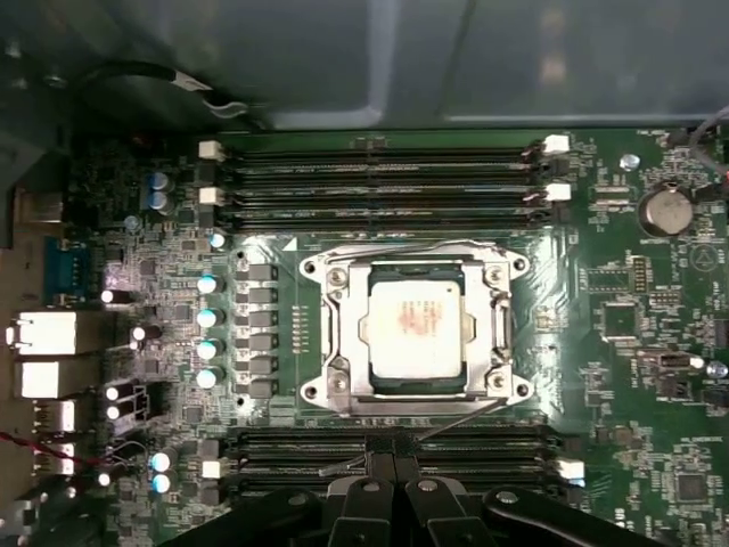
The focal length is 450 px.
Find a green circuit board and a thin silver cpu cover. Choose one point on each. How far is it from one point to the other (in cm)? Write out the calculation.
Green circuit board: at (638, 377), depth: about 20.0 cm
Thin silver cpu cover: at (343, 343), depth: about 19.7 cm
Offset across the image: about 13.3 cm
Depth offset = 20.0 - 19.7 = 0.3 cm
Distance = sqrt(offset across the image^2 + depth offset^2) = sqrt(13.3^2 + 0.3^2) = 13.3 cm
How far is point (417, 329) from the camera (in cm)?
19.5
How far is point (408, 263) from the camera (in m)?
0.199
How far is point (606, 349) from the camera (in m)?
0.201
